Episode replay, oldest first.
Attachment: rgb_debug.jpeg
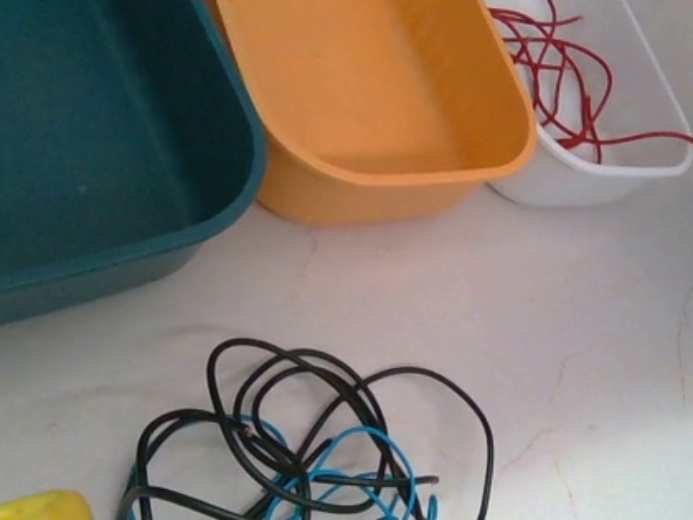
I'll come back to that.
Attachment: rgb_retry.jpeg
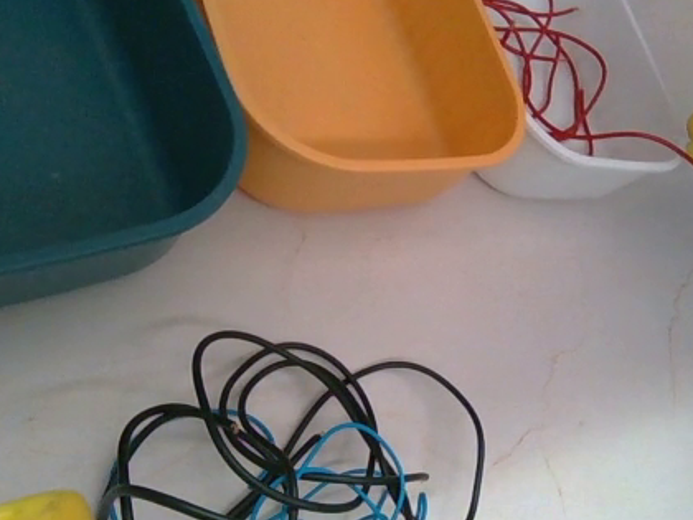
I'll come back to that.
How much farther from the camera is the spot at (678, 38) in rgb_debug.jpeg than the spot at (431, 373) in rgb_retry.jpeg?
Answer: 313 mm.
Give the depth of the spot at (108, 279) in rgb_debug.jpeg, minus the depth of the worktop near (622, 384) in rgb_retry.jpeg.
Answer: -142 mm.
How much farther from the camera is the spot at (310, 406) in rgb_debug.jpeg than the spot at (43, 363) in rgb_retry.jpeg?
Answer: 43 mm.
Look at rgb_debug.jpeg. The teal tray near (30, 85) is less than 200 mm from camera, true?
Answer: No.
